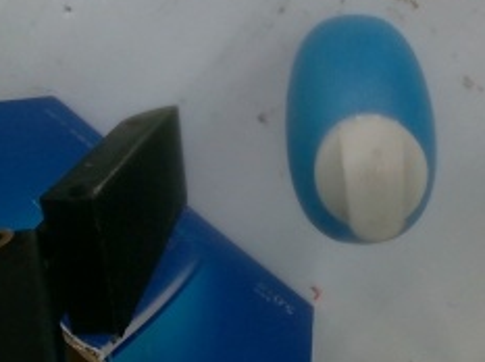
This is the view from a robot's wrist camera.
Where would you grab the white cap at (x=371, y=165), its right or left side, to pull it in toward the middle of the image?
Left
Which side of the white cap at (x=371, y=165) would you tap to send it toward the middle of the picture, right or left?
Right
